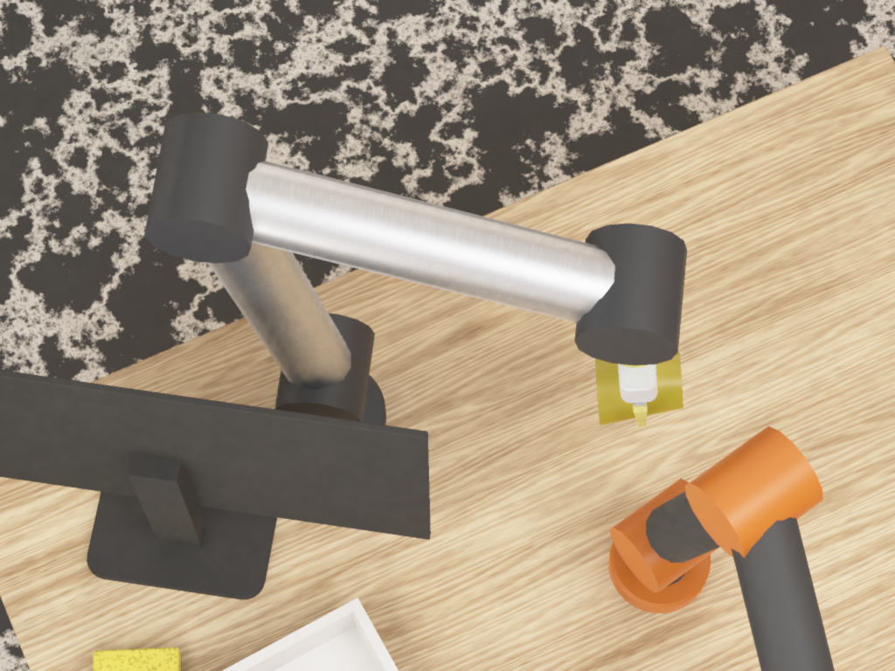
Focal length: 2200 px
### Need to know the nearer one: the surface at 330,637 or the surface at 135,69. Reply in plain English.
The nearer one is the surface at 330,637.

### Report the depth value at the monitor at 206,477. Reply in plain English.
Depth: 8.2 feet.

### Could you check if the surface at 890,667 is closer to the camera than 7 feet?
No

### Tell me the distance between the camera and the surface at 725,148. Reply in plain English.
The surface at 725,148 sits about 9.5 feet away.

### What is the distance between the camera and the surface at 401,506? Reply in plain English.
The camera is 8.1 feet from the surface at 401,506.

